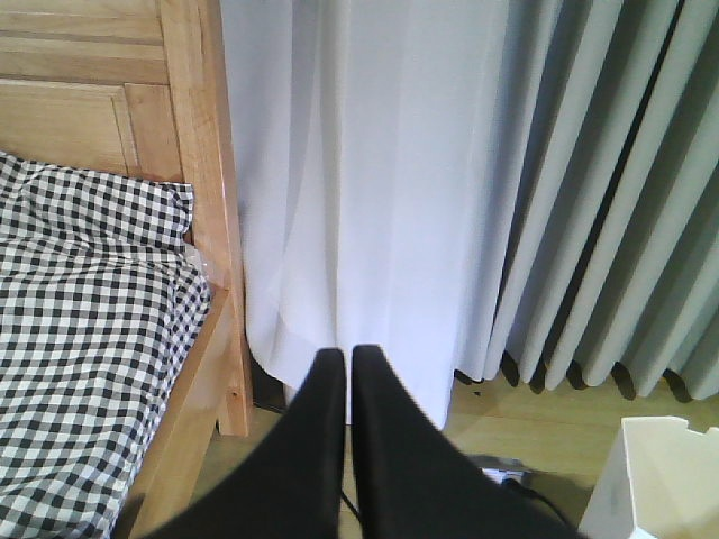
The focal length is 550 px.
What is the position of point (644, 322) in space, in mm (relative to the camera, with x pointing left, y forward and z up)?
(-666, 1262, -174)

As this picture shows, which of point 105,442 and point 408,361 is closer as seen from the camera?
point 105,442

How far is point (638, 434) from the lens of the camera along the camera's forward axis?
696mm

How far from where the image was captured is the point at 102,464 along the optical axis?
56.5 cm

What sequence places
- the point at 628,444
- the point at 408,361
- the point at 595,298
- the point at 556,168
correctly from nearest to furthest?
the point at 628,444 → the point at 556,168 → the point at 408,361 → the point at 595,298

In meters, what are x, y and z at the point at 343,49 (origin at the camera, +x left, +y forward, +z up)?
(0.006, 0.783, 0.275)

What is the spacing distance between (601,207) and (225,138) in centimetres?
71.1

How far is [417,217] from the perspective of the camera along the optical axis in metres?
0.951

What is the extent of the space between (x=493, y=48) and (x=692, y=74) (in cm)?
40.3

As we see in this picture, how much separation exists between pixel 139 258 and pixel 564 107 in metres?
0.716

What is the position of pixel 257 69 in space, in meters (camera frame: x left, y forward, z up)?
(0.142, 0.884, 0.280)

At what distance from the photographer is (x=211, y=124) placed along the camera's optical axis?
0.795 meters

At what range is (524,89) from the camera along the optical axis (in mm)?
920

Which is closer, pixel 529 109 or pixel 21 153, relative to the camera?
pixel 21 153

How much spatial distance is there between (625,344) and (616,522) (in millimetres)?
715

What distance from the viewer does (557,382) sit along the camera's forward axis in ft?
4.195

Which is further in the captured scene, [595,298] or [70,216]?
[595,298]

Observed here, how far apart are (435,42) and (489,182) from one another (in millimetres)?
288

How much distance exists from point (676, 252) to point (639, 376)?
322 millimetres

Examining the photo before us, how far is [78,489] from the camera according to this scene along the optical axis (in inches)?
21.20

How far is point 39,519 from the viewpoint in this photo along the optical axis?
0.500m

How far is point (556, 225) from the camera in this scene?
3.657 feet

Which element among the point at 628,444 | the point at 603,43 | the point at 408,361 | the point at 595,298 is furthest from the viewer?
the point at 595,298
